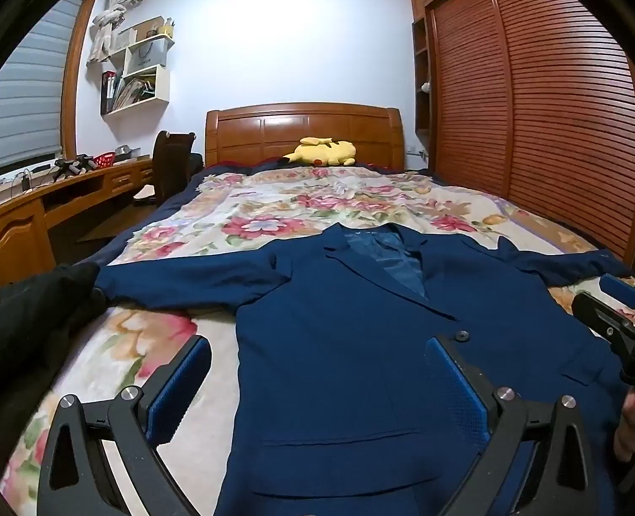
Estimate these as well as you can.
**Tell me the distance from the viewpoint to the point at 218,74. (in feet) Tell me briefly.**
I'd estimate 4 feet.

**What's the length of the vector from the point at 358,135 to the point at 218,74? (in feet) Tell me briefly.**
I get 4 feet.

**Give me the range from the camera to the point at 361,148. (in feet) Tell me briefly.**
Roughly 5 feet.

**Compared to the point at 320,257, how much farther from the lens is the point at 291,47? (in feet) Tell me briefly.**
Roughly 3 feet.

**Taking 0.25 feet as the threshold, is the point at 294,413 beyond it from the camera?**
Yes

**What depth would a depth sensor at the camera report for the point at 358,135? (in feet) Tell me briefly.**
5 feet.

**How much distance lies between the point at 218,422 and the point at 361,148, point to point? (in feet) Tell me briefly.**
About 6 feet.

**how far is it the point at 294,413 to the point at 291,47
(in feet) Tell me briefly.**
About 6 feet, straight-line.

